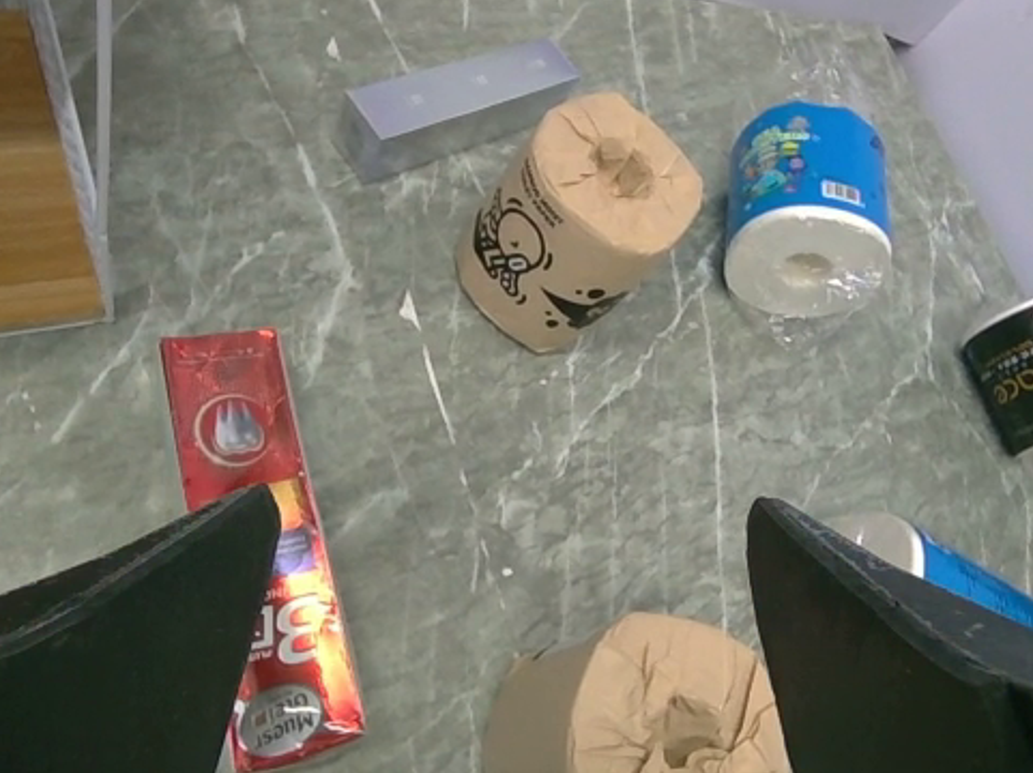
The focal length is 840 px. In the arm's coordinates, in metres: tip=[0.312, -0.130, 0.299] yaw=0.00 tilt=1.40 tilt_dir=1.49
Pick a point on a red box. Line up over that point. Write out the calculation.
Red box: at (297, 709)
Going straight down, the gripper lands at: (283, 712)
Offset right in the image: about 0.006 m
Offset up in the image: about 0.002 m
Image right, in the arm's axes = (cos(yaw), sin(yaw)) = (cos(0.00), sin(0.00)) = (1.000, 0.000)
Image up, in the arm's axes = (-sin(yaw), cos(yaw)) = (0.000, 1.000)
Move = offset right * image right + offset up * image up = 0.006 * (1.000, 0.000) + 0.002 * (0.000, 1.000) = (0.006, 0.002) m
Target = tip + move = (0.312, -0.130) + (0.006, 0.002) = (0.318, -0.128) m
Distance to move = sqrt(0.006^2 + 0.002^2) = 0.006 m
Lined up before moving (within 0.02 m)? 0.006 < 0.02, so yes
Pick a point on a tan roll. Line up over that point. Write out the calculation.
Tan roll: at (598, 194)
Going straight down, the gripper lands at: (283, 712)
Offset right in the image: about 0.105 m
Offset up in the image: about 0.251 m
Image right, in the arm's axes = (cos(yaw), sin(yaw)) = (cos(0.00), sin(0.00)) = (1.000, 0.000)
Image up, in the arm's axes = (-sin(yaw), cos(yaw)) = (0.000, 1.000)
Move = offset right * image right + offset up * image up = 0.105 * (1.000, 0.000) + 0.251 * (0.000, 1.000) = (0.105, 0.251) m
Target = tip + move = (0.312, -0.130) + (0.105, 0.251) = (0.417, 0.121) m
Distance to move = sqrt(0.105^2 + 0.251^2) = 0.272 m
Lined up before moving (within 0.02 m)? 0.272 >= 0.02, so no
